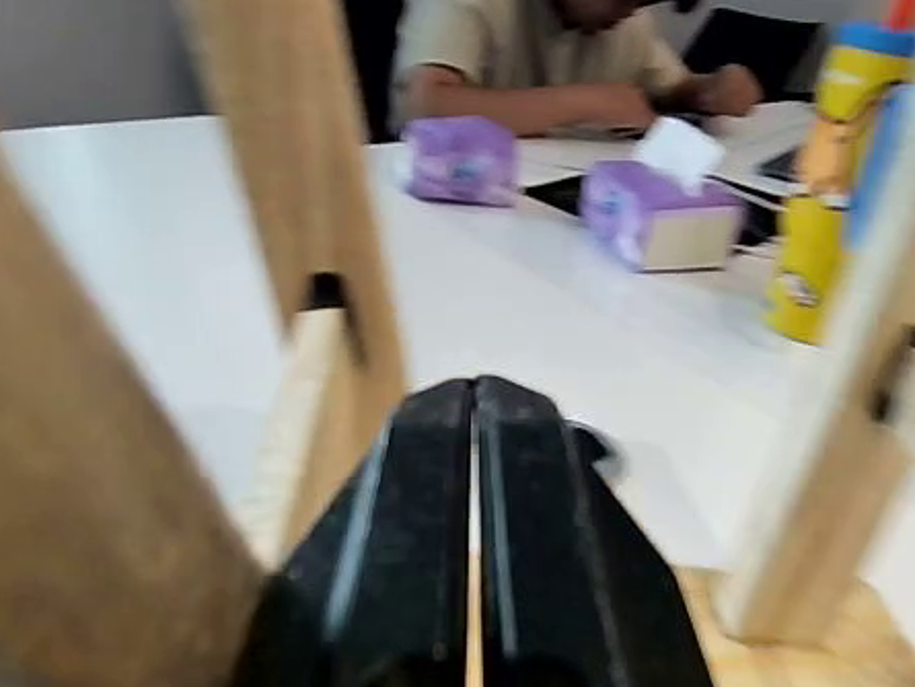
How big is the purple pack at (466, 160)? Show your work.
Actual size ~ 11.0 cm
Endpoints: (409, 163), (516, 159)
Size in the image = sqrt((516 - 409)**2 + (163 - 159)**2) = 107 px
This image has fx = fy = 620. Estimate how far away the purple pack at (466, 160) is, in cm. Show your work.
Depth = focal length * actual size / size in the image = 620 * 11.0 / 107 = 63.7 cm
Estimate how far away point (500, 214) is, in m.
0.64
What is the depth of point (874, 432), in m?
0.19
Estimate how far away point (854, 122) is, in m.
0.39
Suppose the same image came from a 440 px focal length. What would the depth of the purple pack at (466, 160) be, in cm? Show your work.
Depth = focal length * actual size / size in the image = 440 * 11.0 / 107 = 45.2 cm
